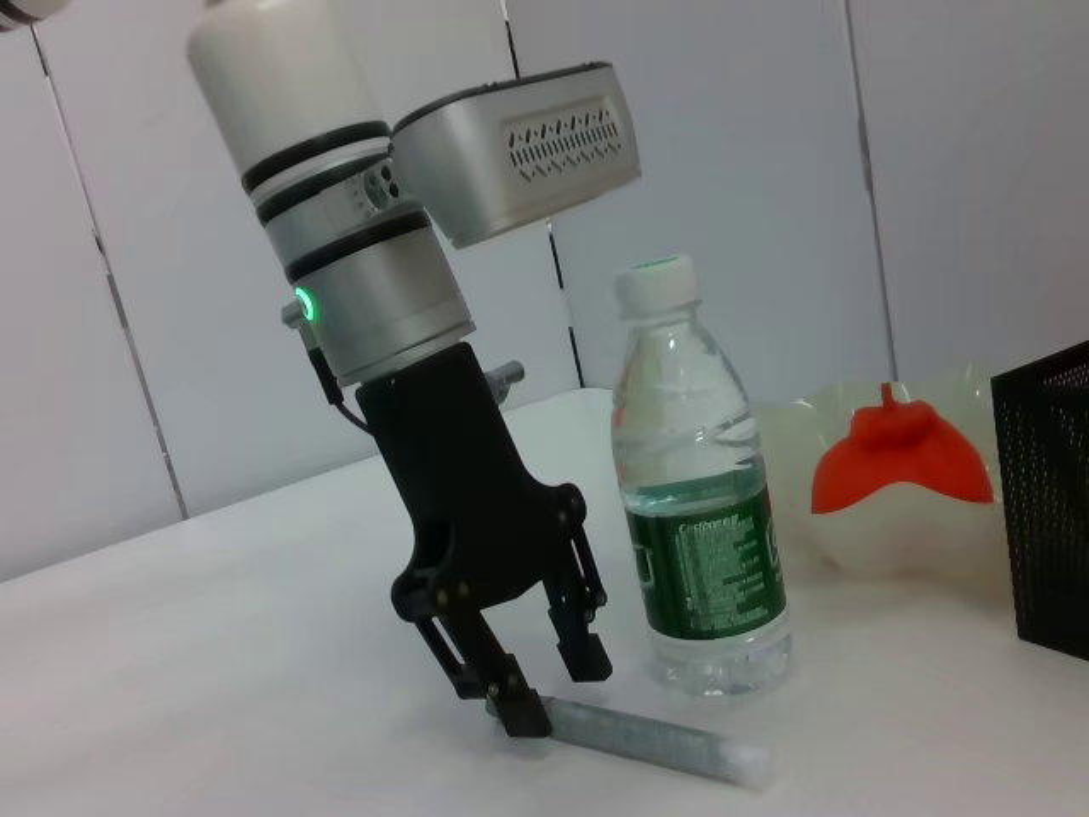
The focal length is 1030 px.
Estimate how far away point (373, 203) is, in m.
0.350
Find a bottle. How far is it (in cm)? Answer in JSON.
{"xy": [686, 441], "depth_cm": 40.5}
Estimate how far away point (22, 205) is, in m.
0.803
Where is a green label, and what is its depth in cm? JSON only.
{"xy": [708, 569], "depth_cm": 41.3}
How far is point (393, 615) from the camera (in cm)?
59.0
